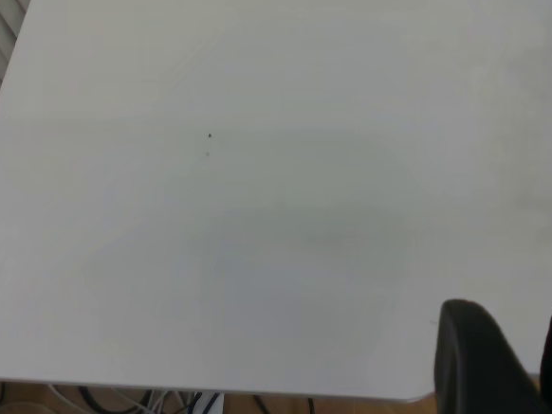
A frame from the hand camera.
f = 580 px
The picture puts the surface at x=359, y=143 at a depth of 548 millimeters.
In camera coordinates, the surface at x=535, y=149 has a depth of 537 millimeters.
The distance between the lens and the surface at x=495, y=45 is 594 millimeters.
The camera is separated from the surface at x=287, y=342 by 466 millimeters.
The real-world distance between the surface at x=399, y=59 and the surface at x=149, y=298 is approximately 341 millimeters.
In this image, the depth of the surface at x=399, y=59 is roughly 592 millimeters.
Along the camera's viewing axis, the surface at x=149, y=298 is 489 millimeters out.
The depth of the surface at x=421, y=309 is 473 millimeters.
